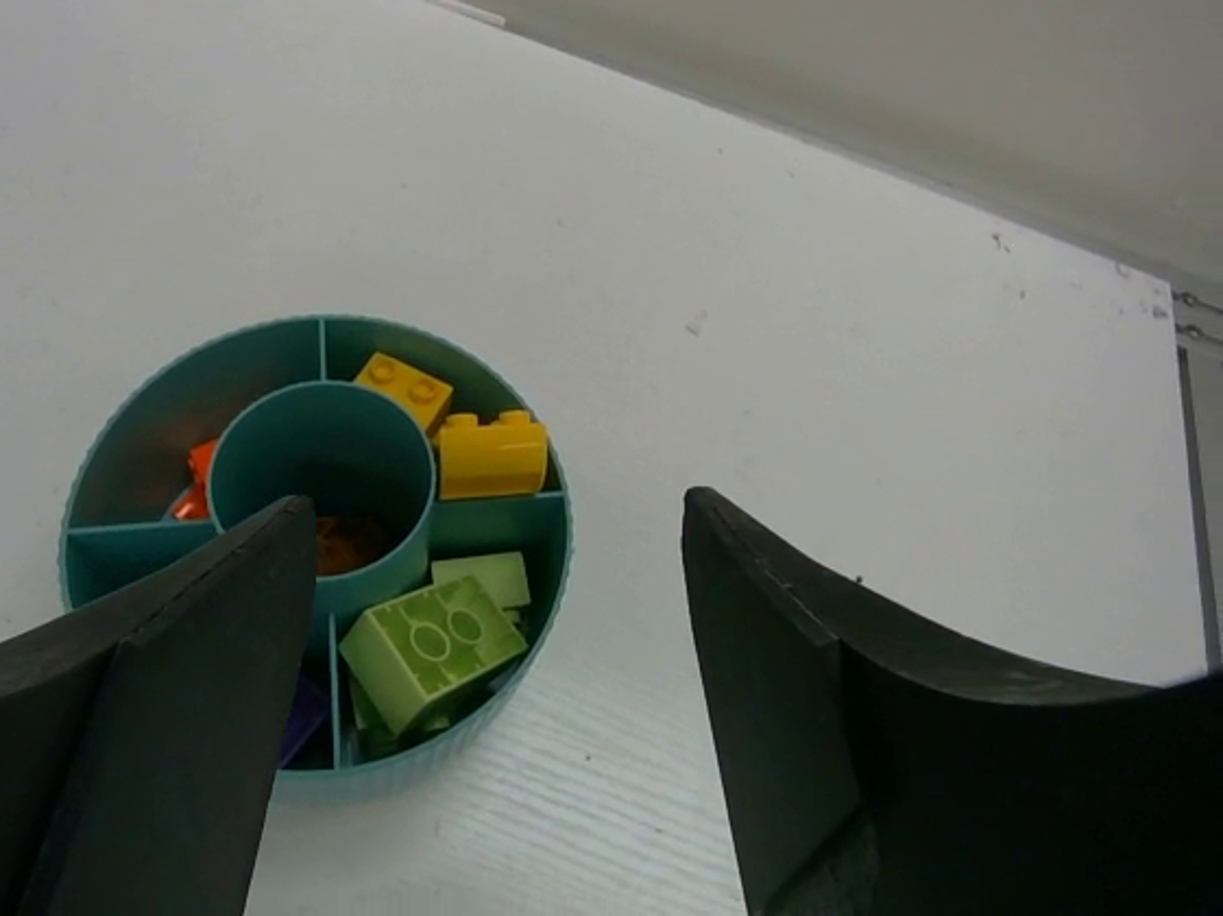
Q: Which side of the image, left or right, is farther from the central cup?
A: Right
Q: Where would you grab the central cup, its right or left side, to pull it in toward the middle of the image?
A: Right
